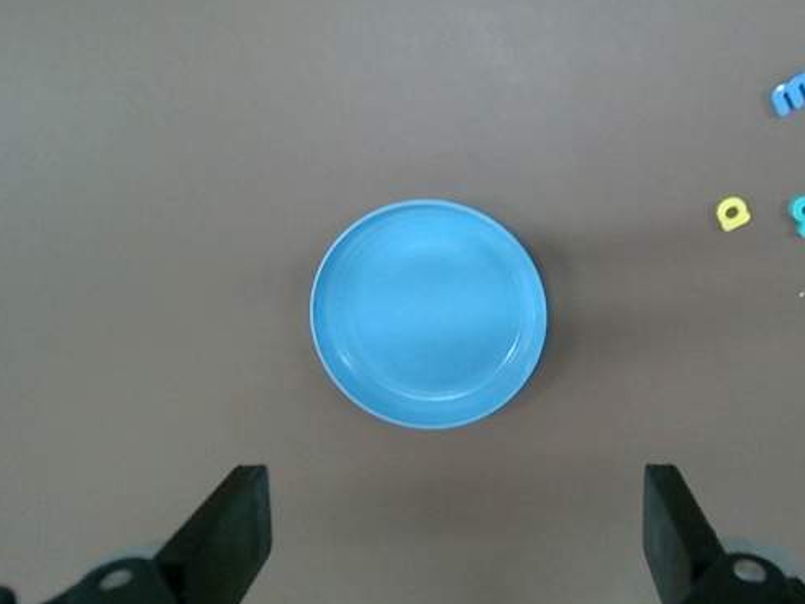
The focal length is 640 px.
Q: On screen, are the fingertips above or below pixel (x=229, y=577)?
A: In the photo, the fingertips are above pixel (x=229, y=577).
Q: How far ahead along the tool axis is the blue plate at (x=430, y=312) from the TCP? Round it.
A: 15 inches from the fingertips.
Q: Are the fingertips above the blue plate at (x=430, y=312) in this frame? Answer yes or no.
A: No.
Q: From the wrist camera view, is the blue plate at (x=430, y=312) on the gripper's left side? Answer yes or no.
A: Yes
